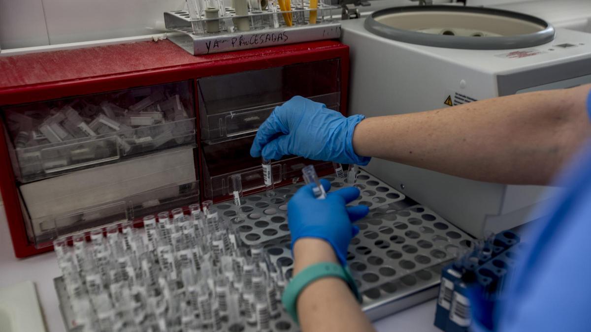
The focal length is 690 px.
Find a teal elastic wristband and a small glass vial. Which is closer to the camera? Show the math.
Teal elastic wristband: at (312, 277), depth: about 72.6 cm
Small glass vial: at (268, 178), depth: about 100.7 cm
Compare the depths: 72.6 < 100.7
Closer to the camera: teal elastic wristband
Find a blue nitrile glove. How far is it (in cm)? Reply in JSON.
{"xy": [307, 134], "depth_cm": 94.3}
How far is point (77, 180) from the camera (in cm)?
93.4
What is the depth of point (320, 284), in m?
0.72
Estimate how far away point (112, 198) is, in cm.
96.7
